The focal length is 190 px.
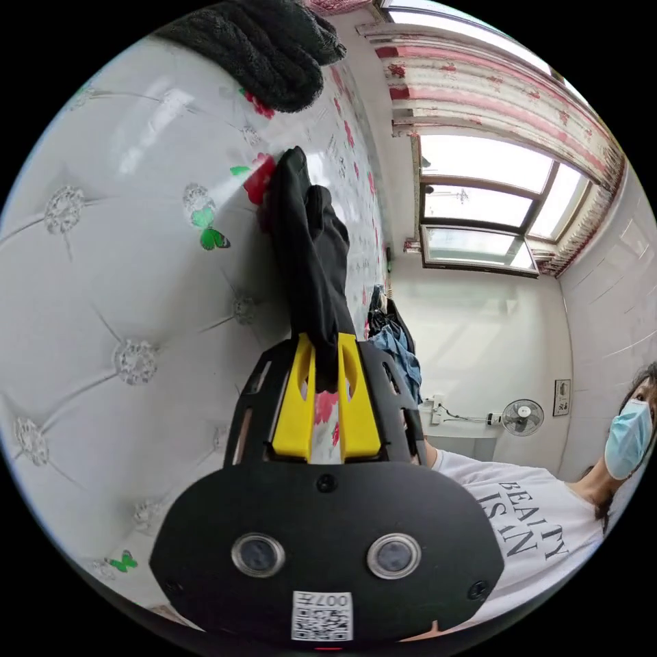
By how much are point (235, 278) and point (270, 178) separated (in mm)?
212

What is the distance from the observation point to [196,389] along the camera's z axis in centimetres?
18.6

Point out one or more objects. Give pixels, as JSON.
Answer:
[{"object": "black short sleeve", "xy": [311, 273]}]

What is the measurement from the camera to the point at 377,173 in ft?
5.59

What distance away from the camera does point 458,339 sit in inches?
98.70

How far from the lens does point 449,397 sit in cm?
242.2

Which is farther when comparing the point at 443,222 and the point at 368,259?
the point at 443,222

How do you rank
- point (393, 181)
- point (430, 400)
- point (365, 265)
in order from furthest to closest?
point (430, 400)
point (393, 181)
point (365, 265)

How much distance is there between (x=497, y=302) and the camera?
231.3cm

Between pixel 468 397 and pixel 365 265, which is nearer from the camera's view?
pixel 365 265

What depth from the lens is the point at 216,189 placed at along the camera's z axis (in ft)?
0.59

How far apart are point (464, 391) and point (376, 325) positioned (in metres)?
2.15

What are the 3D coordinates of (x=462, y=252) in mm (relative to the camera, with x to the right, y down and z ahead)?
(2213, -1384, 2606)

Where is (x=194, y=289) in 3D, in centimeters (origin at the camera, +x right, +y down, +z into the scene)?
(-15.2, -5.2, 17.9)

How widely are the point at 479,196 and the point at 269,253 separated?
131.32 inches

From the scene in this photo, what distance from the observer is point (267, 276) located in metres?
0.30

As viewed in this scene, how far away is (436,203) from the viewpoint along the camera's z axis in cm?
225.8

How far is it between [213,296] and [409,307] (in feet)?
9.93
